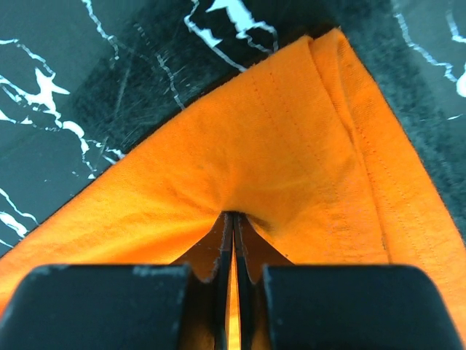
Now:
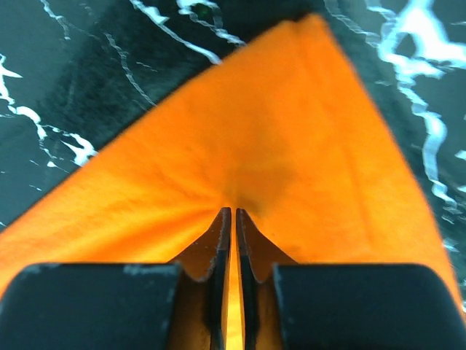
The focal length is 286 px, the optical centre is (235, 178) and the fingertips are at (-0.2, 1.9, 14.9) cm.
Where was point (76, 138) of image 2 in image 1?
[118, 154]
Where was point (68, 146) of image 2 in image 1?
[109, 160]
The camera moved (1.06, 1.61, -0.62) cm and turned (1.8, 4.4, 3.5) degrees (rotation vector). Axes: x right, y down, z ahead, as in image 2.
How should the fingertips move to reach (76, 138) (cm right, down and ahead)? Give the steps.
Same point in image 1: (118, 154)
Lens distortion: small
With the camera's turn undone = (118, 154) rotated by (-1.8, -4.4, -3.5) degrees = (91, 170)
Shift in y = 170 − 138 = 32 px
Pixels from centre = 170 − 178 = -8 px
Depth = (focal length × move down − pixels from centre × move ahead) / shift = (286 × 1.61 − (-8) × (-0.62)) / 32 = (460.46 − 4.96) / 32 = 455.5 / 32 = 14.2 cm
Right of the camera = (x − centre x) × depth / focal length = (76 − 235) × 14.2 / 286 = -7.9 cm
Down from the camera = (y − centre y) × depth / focal length = (138 − 178) × 14.2 / 286 = -2.0 cm
From the fingertips = (right, down, depth) − fingertips = (-7.9, -2.0, 14.2) − (-0.2, 1.9, 14.9) = (-7.7, -3.9, -0.7) cm
If I closed now, would that point be between the fingertips? no
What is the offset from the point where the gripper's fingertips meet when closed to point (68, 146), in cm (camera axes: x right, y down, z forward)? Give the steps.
Same point in image 1: (109, 160)
Lens distortion: small
With the camera's turn undone = (109, 160) rotated by (-1.8, -4.4, -3.5) degrees = (81, 177)
Shift in y = 177 − 146 = 31 px
Pixels from centre = 177 − 178 = -1 px
Depth = (focal length × move down − pixels from centre × move ahead) / shift = (286 × 1.61 − (-1) × (-0.62)) / 31 = (460.46 − 0.62) / 31 = 459.84 / 31 = 14.8 cm
Right of the camera = (x − centre x) × depth / focal length = (68 − 235) × 14.8 / 286 = -8.6 cm
Down from the camera = (y − centre y) × depth / focal length = (146 − 178) × 14.8 / 286 = -1.7 cm
From the fingertips = (right, down, depth) − fingertips = (-8.6, -1.7, 14.8) − (-0.2, 1.9, 14.9) = (-8.4, -3.6, -0.1) cm
If I closed now, would that point be between the fingertips? no
